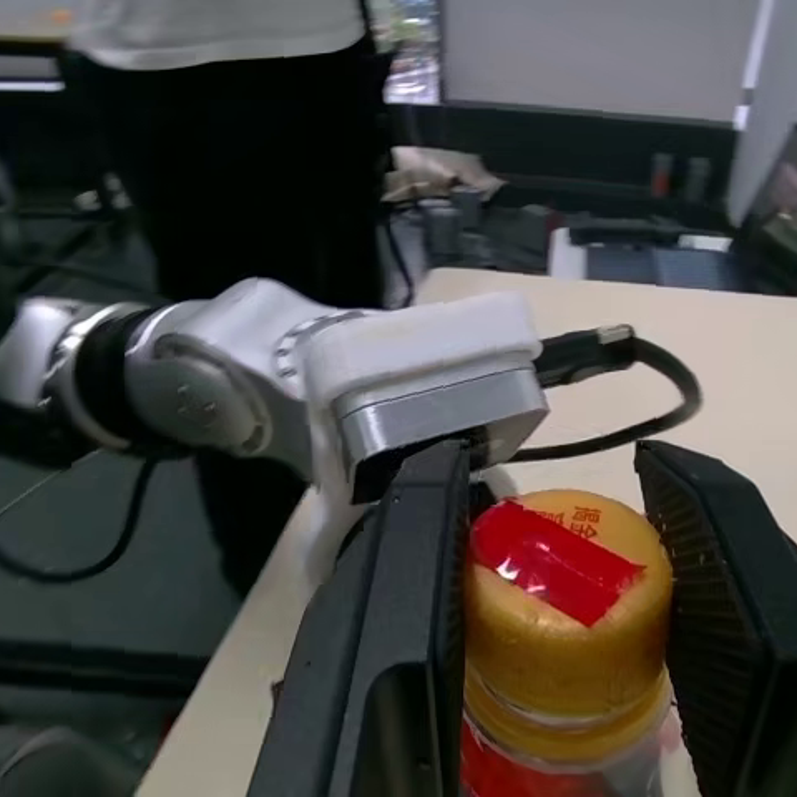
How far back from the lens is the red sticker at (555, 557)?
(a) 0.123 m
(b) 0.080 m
b
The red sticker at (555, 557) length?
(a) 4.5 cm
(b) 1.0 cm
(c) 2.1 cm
c
